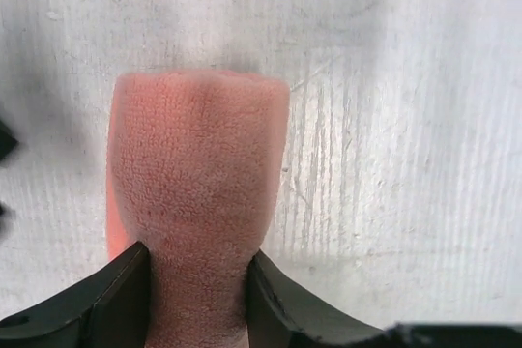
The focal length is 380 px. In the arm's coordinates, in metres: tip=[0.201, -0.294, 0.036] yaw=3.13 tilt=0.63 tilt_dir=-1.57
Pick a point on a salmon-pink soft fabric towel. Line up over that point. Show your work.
Salmon-pink soft fabric towel: pixel (198, 135)
Spot straight below the gripper: (197, 252)
Offset right in the picture ≈ 0.001 m
Offset up in the picture ≈ 0.047 m
Picture right, in the arm's axes = (cos(yaw), sin(yaw)) = (cos(3.13), sin(3.13)) = (-1.000, 0.012)
Picture up, in the arm's axes = (-sin(yaw), cos(yaw)) = (-0.012, -1.000)
Move = offset right × picture right + offset up × picture up = 0.001 × (-1.000, 0.012) + 0.047 × (-0.012, -1.000) = (-0.002, -0.047) m
New position = tip + move = (0.201, -0.294) + (-0.002, -0.047) = (0.199, -0.341) m
Distance to move = √((-0.002)² + (-0.047)²) = 0.047 m
Lined up already (within 0.02 m)? 0.047 ≥ 0.02, so no
